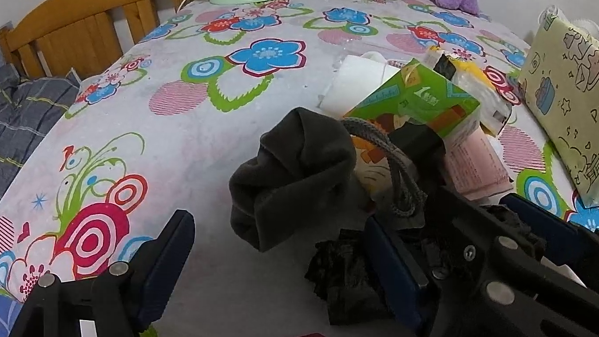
Is the part of the wooden headboard @ column 73, row 31 lost if only the left half of the frame is kept?
no
If the hand sits mid-frame, which side of it, right or left, has more room to spare because of the wooden headboard @ column 73, row 31?
right
